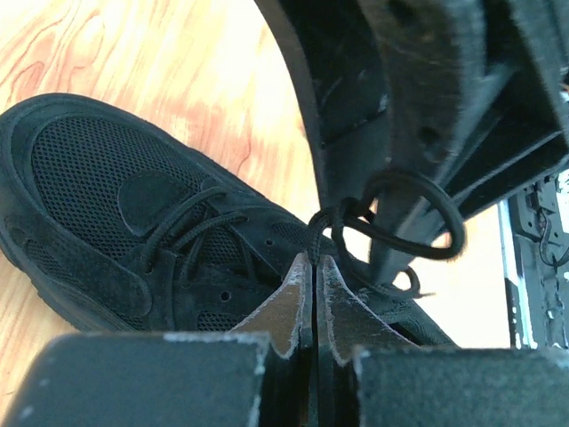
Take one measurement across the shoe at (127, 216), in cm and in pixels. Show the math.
True size ≈ 9.4 cm
Edges: (62, 315), (178, 142)
Size in pixels = √((178 - 62)² + (315 - 142)²) = 208 px
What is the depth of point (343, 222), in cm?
13.6
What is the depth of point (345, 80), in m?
0.118
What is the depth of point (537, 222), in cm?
39.0
